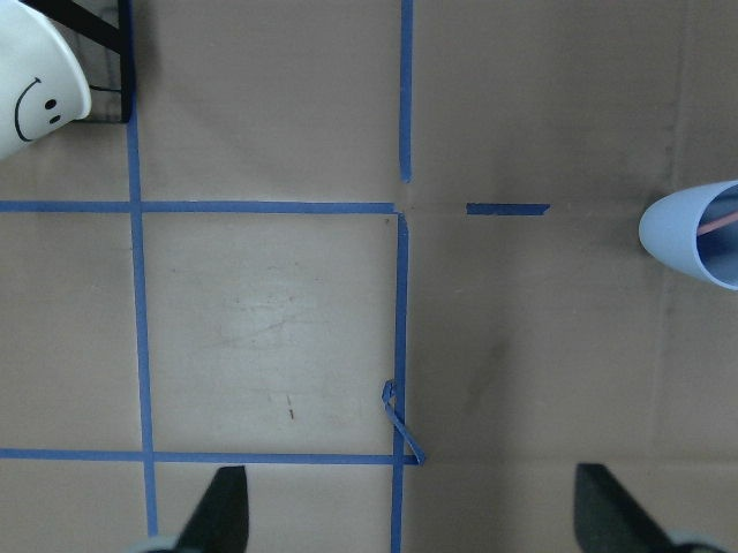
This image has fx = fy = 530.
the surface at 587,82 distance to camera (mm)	459
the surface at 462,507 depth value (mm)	518
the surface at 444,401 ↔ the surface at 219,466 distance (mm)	225
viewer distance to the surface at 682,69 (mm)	456
